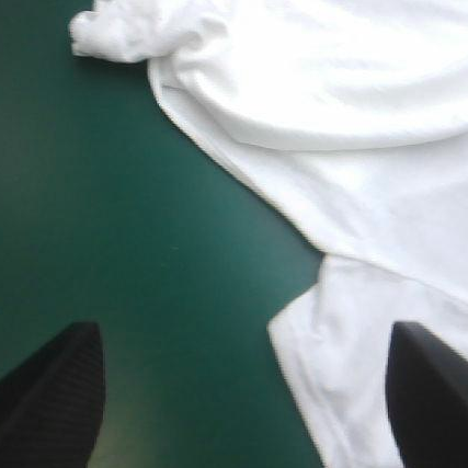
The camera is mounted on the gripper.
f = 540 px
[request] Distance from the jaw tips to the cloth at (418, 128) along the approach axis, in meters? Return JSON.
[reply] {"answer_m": 0.252}
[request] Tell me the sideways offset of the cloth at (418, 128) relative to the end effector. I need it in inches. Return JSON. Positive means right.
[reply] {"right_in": 4.5}
